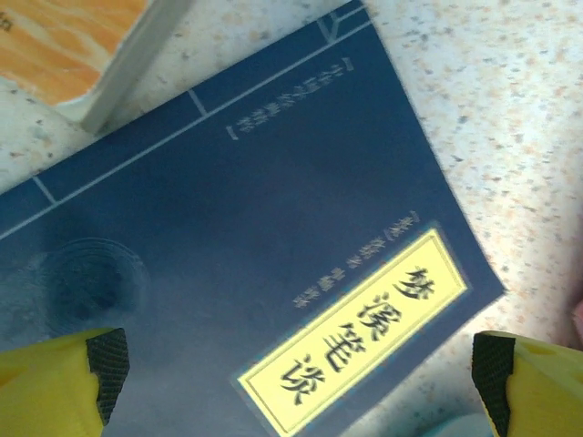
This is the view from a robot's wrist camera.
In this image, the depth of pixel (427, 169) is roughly 13.7 centimetres.
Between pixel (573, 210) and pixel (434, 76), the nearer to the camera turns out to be pixel (434, 76).
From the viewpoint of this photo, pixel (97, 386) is 8.3 centimetres away.
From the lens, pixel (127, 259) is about 10.6 centimetres away.
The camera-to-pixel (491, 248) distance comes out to 16.1 centimetres.
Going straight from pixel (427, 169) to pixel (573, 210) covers 9.8 centimetres.
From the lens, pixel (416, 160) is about 13.5 centimetres away.
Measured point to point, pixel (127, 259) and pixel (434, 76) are 13.3 centimetres apart.
